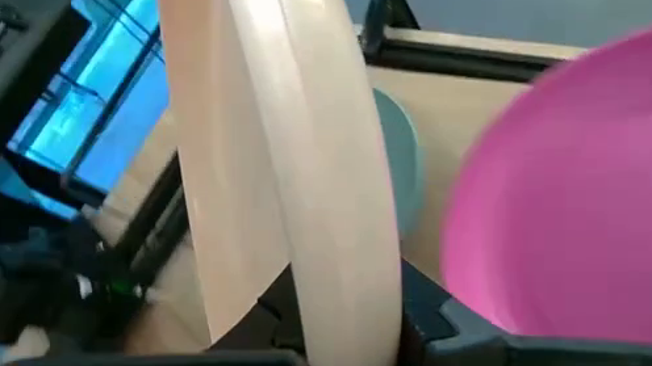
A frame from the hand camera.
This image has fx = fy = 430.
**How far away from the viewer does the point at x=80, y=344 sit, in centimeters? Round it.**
41 centimetres

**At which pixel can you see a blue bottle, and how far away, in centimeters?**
No blue bottle visible

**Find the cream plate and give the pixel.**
x=305, y=219

